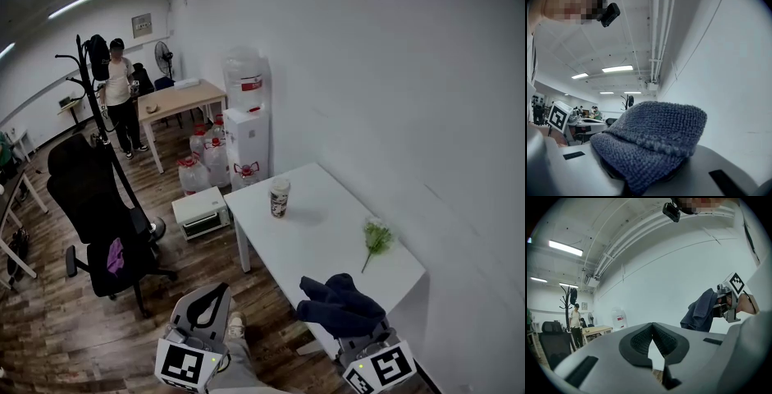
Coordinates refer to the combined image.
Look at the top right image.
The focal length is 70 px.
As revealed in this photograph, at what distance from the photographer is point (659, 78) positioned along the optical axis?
3.721 metres

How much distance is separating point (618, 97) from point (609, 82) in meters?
1.778

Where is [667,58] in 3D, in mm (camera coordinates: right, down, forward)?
(661, -1407, 2150)

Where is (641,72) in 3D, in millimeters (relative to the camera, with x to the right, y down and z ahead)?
(-422, -1387, 3446)

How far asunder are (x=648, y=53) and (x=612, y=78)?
2.779 meters

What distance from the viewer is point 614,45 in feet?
6.648

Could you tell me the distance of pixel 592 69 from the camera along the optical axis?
3.075 meters

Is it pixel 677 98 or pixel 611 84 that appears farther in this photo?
pixel 611 84

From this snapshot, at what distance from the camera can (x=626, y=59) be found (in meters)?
2.256

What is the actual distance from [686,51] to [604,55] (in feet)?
10.473

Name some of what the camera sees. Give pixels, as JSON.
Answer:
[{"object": "cloth", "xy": [652, 140]}]

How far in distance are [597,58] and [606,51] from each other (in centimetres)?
70.4

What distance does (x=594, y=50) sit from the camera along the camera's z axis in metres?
2.018

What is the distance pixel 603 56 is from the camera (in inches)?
95.32

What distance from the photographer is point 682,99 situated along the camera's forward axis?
53.52 inches

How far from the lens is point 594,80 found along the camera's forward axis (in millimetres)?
3895
